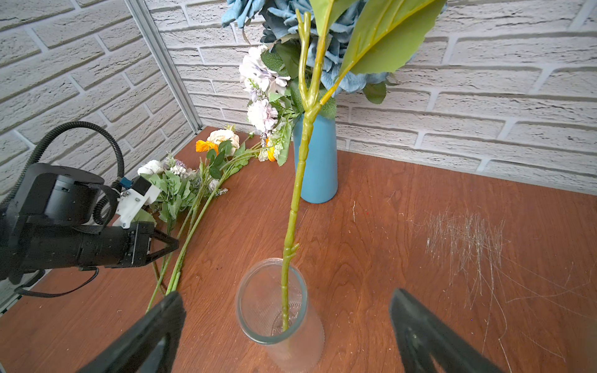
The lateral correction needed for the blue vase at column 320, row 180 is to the right.
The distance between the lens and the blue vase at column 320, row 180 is 0.437 m.
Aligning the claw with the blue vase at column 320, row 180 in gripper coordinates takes 0.076 m to the right and 0.107 m down.
